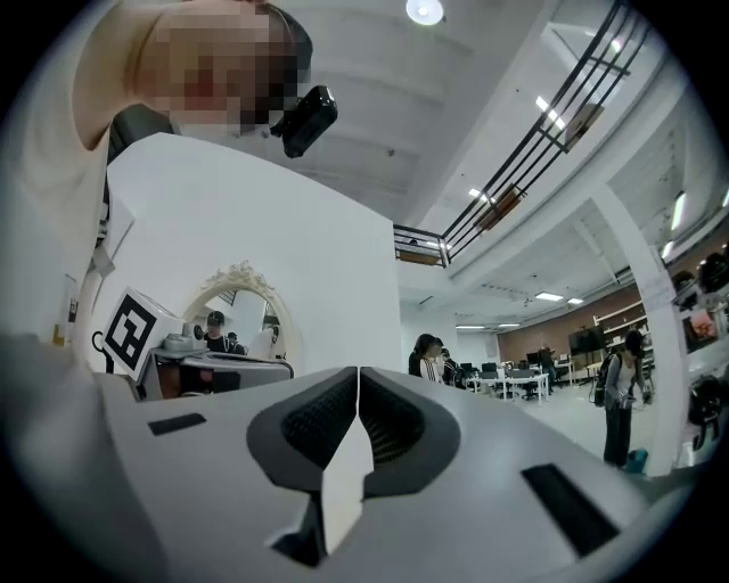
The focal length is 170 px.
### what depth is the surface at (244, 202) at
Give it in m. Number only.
0.72

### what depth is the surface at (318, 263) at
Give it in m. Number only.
0.71

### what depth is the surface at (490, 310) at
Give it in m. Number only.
4.35

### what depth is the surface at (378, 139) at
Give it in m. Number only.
3.57

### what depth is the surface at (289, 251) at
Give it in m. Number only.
0.69

